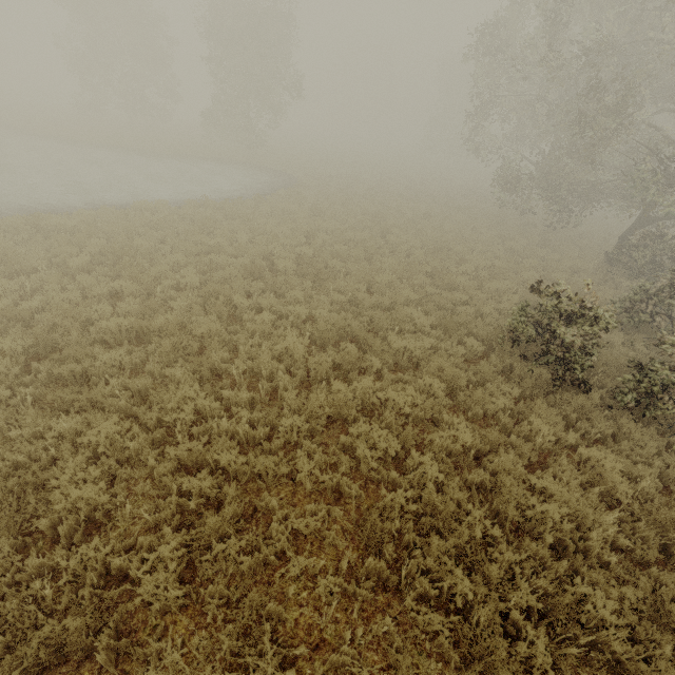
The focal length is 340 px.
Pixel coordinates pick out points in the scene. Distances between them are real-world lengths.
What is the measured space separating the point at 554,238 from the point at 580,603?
2050 cm

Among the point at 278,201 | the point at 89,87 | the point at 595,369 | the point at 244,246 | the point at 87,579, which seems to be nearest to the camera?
the point at 87,579

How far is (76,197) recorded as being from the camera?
15.6 meters

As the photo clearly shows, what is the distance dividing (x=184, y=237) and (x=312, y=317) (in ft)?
21.6

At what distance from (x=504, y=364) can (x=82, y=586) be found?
8684 mm

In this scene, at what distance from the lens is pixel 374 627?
3.98m

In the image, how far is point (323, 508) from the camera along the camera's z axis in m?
4.82

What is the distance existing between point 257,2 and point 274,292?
28.7 m

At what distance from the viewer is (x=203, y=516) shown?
4.65m

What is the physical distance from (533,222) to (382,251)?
600 inches

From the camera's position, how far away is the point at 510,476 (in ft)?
17.9

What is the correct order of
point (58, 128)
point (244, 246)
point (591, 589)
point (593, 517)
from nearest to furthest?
point (591, 589), point (593, 517), point (244, 246), point (58, 128)

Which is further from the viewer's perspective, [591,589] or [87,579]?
[591,589]

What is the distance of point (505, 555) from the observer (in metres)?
4.30

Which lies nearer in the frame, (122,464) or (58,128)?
(122,464)

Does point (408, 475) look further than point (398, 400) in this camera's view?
No

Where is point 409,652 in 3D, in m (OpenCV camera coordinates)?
(0.82, 3.57, 3.83)

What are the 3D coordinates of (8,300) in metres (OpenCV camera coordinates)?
(-7.65, -0.87, 7.86)

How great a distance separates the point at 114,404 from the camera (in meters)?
5.72

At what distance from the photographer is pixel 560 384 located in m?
7.68
